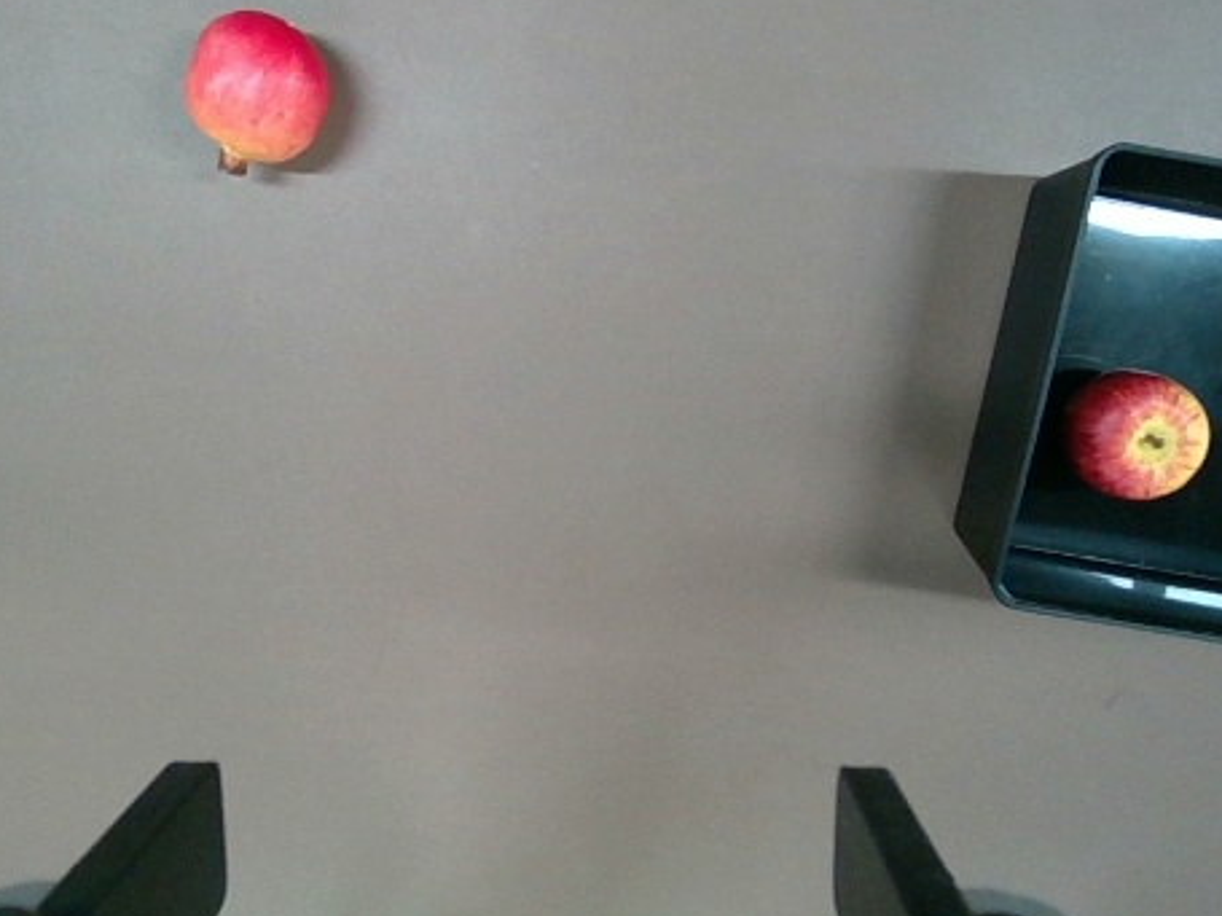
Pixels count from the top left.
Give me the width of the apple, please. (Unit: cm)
7.5
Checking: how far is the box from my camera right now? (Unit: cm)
57.2
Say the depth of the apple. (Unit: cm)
56.3
